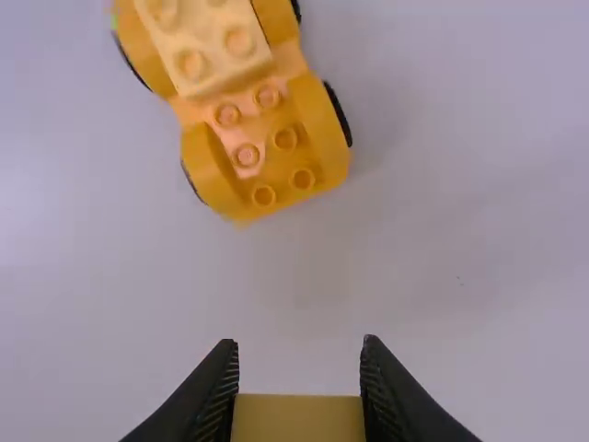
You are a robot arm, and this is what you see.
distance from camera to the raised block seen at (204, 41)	0.102 m
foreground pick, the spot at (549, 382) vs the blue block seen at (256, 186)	not found
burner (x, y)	not in frame
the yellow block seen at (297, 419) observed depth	0.084 m
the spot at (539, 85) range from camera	0.141 m
